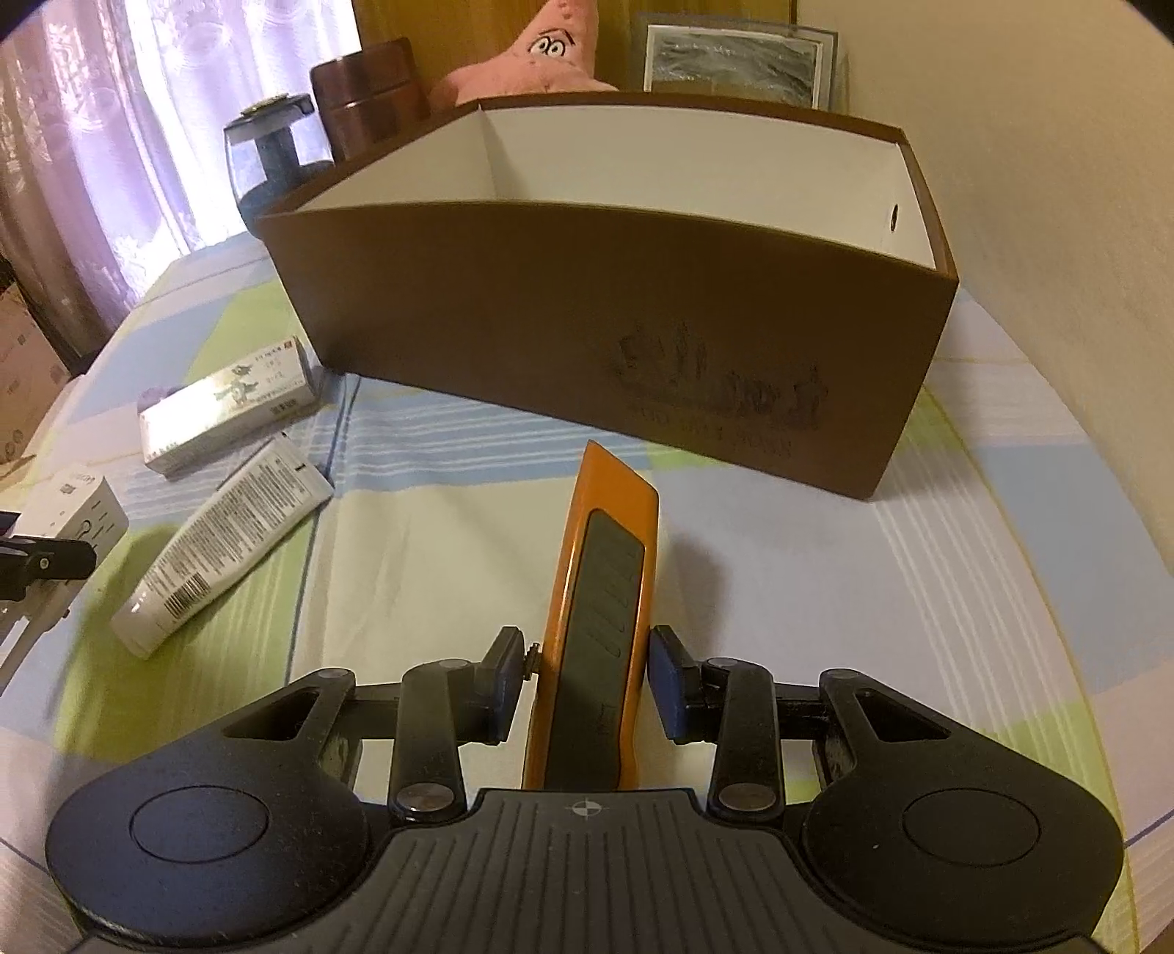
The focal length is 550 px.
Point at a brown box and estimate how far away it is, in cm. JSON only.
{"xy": [731, 279], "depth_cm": 17.5}
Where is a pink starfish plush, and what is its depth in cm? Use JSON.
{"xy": [552, 57], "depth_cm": 40.6}
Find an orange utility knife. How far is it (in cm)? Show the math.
Pixel: (596, 624)
Edge pixels: (549, 614), (648, 622)
Size in pixels = sqrt((648 - 549)^2 + (622 - 614)^2) = 99 px
True size ≈ 2.6 cm
Distance from the camera = focal length * true size / size in pixels = 550 * 2.6 / 99 = 14.4 cm
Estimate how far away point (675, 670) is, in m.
0.107
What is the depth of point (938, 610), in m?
0.195
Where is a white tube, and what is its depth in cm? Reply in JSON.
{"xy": [275, 488], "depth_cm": 25.4}
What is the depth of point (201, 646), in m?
0.217
